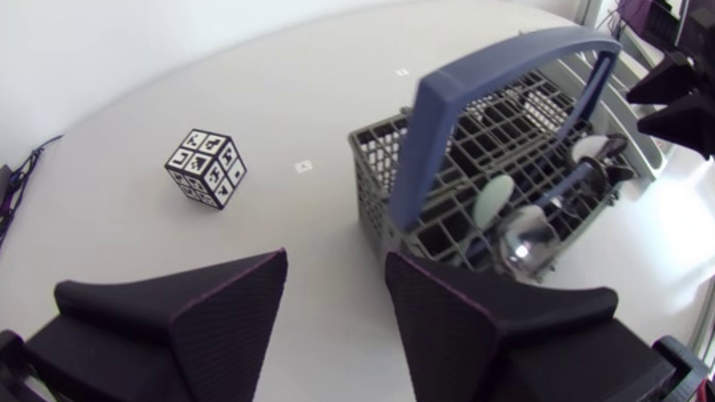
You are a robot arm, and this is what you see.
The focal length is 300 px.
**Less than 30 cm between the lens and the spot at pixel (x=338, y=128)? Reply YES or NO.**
NO

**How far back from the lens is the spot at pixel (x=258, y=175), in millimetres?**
343 mm

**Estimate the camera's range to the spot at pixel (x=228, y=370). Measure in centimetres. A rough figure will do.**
7 cm

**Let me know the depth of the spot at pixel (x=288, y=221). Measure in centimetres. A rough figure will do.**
31 cm

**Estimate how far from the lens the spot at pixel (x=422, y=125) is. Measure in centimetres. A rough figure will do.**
11 cm

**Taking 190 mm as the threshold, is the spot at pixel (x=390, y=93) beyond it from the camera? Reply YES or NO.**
YES

